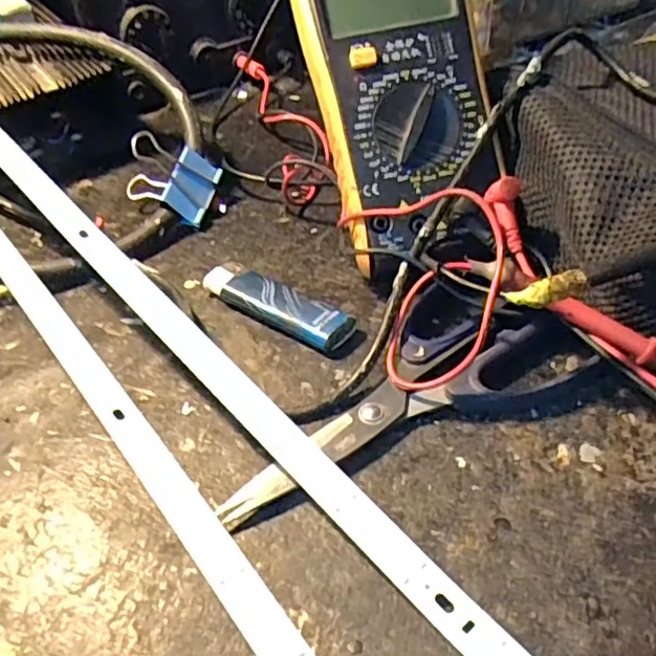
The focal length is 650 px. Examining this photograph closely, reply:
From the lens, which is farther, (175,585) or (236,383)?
(236,383)

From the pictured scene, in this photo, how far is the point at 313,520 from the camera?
0.236m

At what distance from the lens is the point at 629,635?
199 millimetres

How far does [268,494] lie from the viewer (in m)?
0.237

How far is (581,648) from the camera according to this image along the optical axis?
197 millimetres

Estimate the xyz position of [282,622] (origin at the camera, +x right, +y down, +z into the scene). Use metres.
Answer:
(-0.015, 0.093, 0.199)

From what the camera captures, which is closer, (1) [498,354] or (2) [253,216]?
(1) [498,354]

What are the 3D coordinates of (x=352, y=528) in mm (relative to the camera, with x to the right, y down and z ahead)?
(8, 70, 223)

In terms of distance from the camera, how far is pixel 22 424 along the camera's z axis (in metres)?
0.276

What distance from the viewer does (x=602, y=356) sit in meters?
0.272

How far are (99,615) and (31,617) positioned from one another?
0.074 feet

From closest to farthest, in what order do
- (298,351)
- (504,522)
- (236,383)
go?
(504,522) < (236,383) < (298,351)

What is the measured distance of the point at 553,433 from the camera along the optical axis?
0.260m

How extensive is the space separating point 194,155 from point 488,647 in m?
0.309

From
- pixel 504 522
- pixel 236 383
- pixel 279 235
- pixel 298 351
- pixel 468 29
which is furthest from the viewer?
pixel 279 235

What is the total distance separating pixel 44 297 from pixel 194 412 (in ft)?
0.330

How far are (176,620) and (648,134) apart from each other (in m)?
0.282

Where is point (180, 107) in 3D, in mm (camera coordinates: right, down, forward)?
(-91, -135, 412)

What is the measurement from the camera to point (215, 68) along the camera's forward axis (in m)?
0.520

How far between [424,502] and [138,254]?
0.215 metres

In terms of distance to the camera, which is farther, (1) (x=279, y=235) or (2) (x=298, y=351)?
(1) (x=279, y=235)

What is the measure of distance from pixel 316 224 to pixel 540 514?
0.213 m

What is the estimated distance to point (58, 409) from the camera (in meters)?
0.283
